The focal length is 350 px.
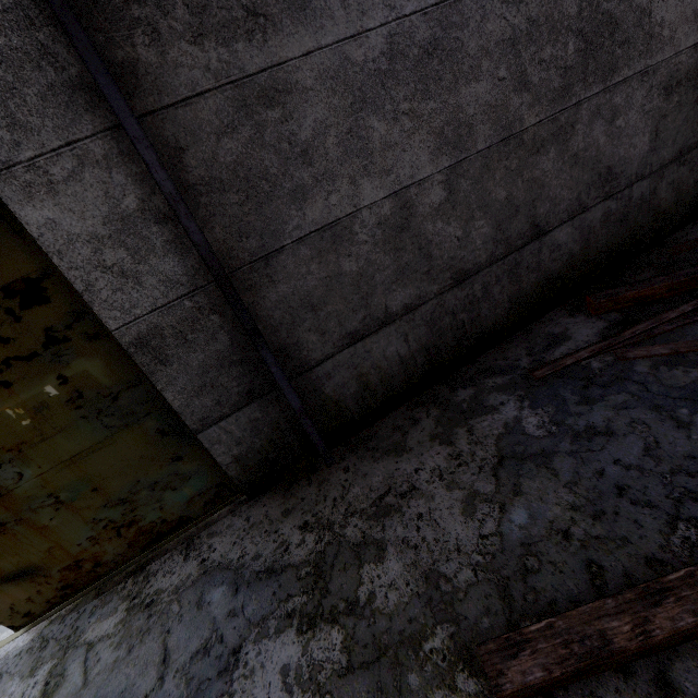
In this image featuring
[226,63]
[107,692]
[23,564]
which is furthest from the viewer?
[23,564]

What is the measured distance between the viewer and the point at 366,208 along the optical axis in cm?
362

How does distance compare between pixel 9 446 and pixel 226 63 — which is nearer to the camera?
pixel 226 63

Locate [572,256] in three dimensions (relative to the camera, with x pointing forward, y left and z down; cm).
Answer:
(498, -318, -132)

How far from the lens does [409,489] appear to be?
3.60 metres

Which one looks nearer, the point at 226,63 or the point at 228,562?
the point at 226,63

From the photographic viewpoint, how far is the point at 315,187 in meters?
3.36

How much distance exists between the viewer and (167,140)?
282 centimetres

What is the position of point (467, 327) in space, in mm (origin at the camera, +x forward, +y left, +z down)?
(4676, -1585, -285)

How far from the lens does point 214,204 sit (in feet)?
10.1

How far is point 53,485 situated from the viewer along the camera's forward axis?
11.7 feet

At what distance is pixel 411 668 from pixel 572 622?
43.8 inches

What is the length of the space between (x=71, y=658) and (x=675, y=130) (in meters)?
9.69

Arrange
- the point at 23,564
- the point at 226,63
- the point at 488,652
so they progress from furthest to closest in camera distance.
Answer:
the point at 23,564, the point at 226,63, the point at 488,652

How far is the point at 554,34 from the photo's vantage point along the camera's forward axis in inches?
148

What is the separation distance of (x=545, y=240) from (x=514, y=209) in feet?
2.44

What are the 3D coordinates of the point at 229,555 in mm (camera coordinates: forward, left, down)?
(3746, 1282, 2218)

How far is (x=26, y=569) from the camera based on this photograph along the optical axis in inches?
147

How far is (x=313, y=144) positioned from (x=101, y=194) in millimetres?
1826

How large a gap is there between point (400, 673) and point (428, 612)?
16.4 inches

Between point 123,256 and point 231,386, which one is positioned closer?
point 123,256

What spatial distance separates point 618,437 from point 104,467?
5127mm

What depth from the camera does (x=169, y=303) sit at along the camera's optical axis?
3.22m
